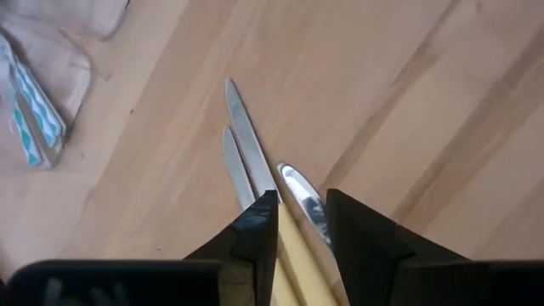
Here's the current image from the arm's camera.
What's the camera's distance to the spoon bowl at pixel x=302, y=197, in centimeters?
19.8 centimetres.
What is the distance between the camera and pixel x=337, y=31, in centimeters?
19.0 centimetres.
How much extra depth does pixel x=73, y=244 have over pixel x=312, y=69, in centimeters?
10.3 centimetres.
With pixel x=428, y=13 as zero, what's the depth of pixel x=167, y=23, in centimeters?
8.1 centimetres.
